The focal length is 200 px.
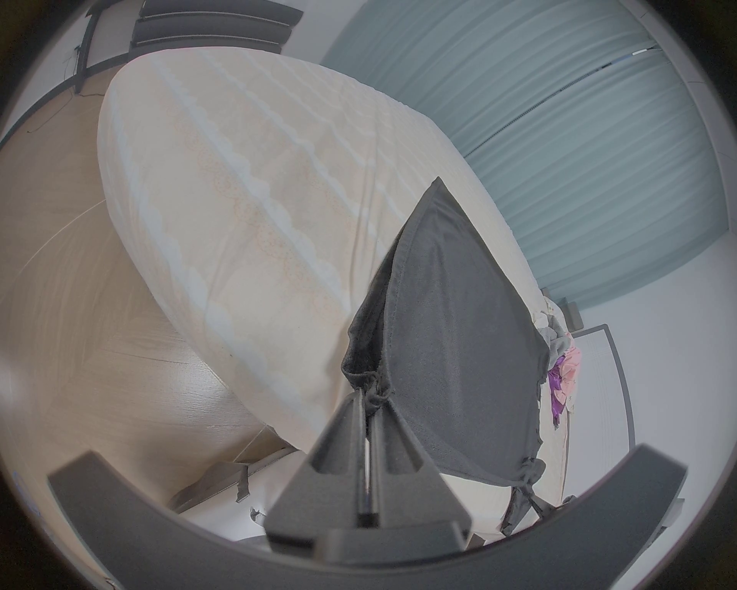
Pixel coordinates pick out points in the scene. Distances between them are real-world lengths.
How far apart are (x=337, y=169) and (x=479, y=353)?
11.41 inches

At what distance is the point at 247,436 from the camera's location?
1.217 feet

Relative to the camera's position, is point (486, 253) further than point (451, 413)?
Yes

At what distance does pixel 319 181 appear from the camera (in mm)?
169

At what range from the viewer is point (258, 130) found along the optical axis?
0.465ft

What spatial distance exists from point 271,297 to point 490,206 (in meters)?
1.088

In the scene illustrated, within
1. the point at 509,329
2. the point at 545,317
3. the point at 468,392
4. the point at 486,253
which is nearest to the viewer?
the point at 468,392

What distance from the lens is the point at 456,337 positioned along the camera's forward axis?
22.5 centimetres

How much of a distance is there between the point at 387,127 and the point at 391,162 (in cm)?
16.9

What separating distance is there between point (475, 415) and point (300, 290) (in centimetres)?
24.0

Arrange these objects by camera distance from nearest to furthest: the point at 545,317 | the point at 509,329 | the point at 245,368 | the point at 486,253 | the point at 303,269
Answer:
1. the point at 245,368
2. the point at 303,269
3. the point at 509,329
4. the point at 486,253
5. the point at 545,317

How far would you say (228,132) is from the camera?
122mm

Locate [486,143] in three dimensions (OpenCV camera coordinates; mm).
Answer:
(868, -1100, 1094)

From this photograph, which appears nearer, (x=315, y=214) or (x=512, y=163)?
(x=315, y=214)

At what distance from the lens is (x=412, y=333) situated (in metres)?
0.182

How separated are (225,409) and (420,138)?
0.895 m

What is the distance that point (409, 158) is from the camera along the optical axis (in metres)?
0.351

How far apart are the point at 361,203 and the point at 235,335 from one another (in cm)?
16.6

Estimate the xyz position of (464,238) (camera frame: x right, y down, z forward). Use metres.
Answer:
(0.182, -0.104, 0.341)

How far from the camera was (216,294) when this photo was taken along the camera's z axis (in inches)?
3.92

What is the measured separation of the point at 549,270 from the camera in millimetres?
1336

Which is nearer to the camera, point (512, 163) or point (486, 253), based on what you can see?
point (486, 253)

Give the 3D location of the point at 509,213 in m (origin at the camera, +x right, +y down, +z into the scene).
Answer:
(1.108, -0.627, 1.279)
